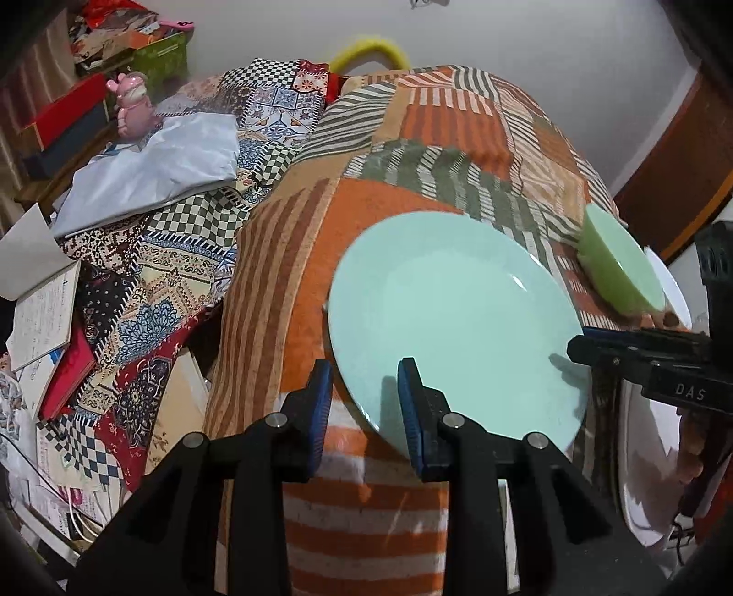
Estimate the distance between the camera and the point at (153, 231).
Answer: ~333 millimeters.
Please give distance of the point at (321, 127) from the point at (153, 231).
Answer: ~322 millimeters.
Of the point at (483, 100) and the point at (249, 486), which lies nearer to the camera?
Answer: The point at (249, 486).
